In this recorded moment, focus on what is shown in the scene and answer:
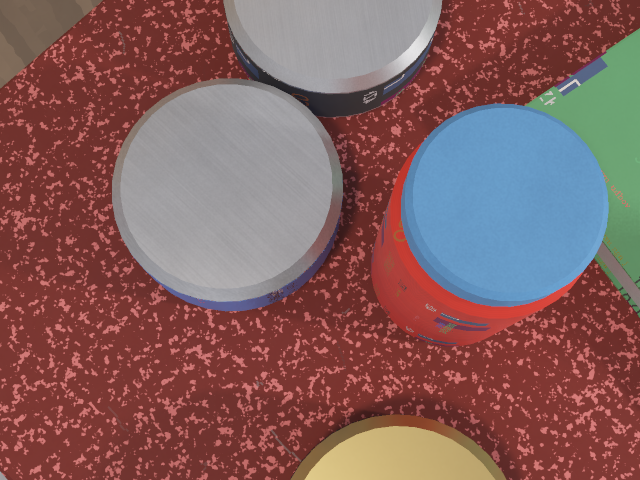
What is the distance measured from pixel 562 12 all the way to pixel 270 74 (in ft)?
0.43

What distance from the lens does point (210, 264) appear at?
319mm

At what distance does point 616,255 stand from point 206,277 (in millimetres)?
153

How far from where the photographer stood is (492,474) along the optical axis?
306mm

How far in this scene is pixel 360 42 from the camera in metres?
0.34

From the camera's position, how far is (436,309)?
0.27 m

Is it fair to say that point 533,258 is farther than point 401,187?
No

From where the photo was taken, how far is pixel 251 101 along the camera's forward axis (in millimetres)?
332

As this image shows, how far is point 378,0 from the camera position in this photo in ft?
1.12

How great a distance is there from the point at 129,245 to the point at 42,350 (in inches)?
2.40

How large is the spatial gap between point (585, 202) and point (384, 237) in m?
0.07

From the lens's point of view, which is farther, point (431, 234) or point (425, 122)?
point (425, 122)

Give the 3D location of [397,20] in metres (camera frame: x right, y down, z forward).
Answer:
(0.029, -0.083, 0.340)

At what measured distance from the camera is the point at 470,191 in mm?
245

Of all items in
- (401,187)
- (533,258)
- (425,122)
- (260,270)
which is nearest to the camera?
(533,258)

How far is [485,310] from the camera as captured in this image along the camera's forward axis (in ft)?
0.84

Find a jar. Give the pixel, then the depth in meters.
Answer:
[487, 224], 0.243 meters

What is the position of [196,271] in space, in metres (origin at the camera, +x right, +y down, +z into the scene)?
(-0.044, 0.011, 0.319)
